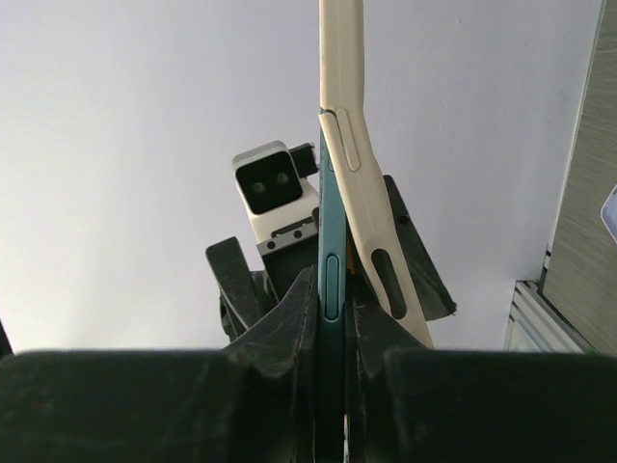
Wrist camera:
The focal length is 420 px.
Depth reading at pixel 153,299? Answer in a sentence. Relative to the camera, pixel 153,299 sits at a depth of 75.6 cm.
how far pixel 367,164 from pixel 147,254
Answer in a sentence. Taking depth into account, pixel 367,164 and pixel 147,254 are 67.6 cm apart.
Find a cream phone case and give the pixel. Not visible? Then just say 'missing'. 361,184
